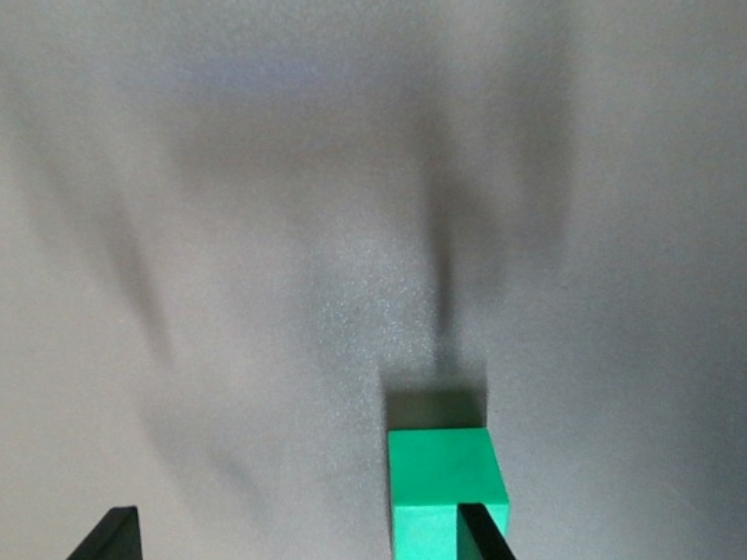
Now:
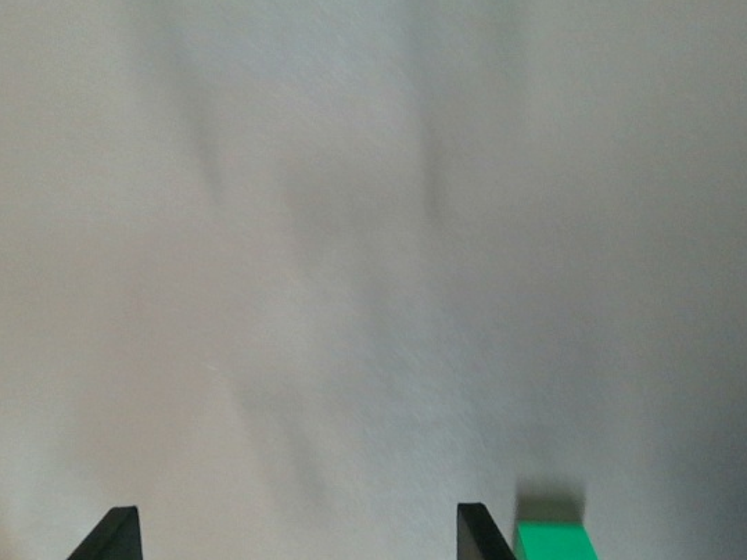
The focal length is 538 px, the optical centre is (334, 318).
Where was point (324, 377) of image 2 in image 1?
[41, 211]
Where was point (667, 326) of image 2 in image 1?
[614, 71]
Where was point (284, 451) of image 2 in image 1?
[16, 344]
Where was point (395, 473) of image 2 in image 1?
[194, 368]
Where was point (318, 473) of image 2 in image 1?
[77, 376]
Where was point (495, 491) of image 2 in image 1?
[352, 387]
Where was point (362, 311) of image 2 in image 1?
[69, 76]
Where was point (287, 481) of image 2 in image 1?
[35, 392]
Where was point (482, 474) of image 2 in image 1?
[329, 362]
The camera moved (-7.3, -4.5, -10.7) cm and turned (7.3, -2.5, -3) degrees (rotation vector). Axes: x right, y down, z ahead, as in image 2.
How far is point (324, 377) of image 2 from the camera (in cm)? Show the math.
In image 1: (41, 211)
Lens distortion: small
Without the rotation = (41, 211) rotated by (-7.3, 2.5, 3) degrees = (80, 269)
Disparity in x = 80 − 324 = -244 px
Pixels from centre = 80 − 334 = -254 px
Depth = (focal length × move right − pixels from centre × move ahead) / disparity = (538 × (-7.3) − (-254) × (-10.7)) / (-244) = (-3927.4 − 2717.8) / (-244) = -6645.2 / (-244) = 27.2 cm
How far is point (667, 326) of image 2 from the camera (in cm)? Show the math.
In image 1: (614, 71)
Lens distortion: small
Without the rotation = (614, 71) rotated by (-7.3, 2.5, 3) degrees = (641, 160)
Disparity in y = 160 − 326 = -166 px
Pixels from centre = 160 − 318 = -158 px
Depth = (focal length × move down − pixels from centre × move ahead) / disparity = (538 × (-4.5) − (-158) × (-10.7)) / (-166) = (-2421 − 1690.6) / (-166) = -4111.6 / (-166) = 24.8 cm
